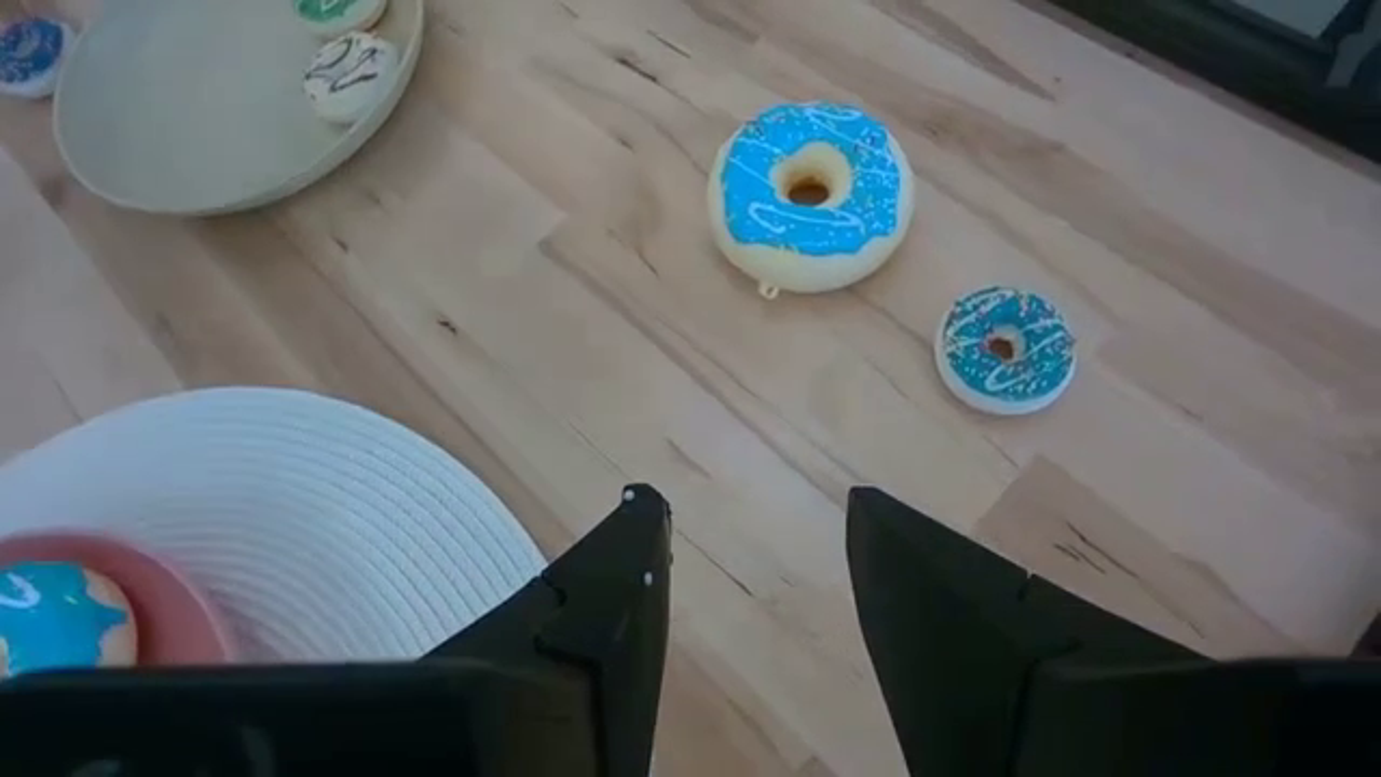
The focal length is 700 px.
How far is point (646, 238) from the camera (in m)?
0.309
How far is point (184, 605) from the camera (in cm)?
25.4
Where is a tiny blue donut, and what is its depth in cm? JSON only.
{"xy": [1004, 342], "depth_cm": 25.8}
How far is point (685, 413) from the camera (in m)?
0.278
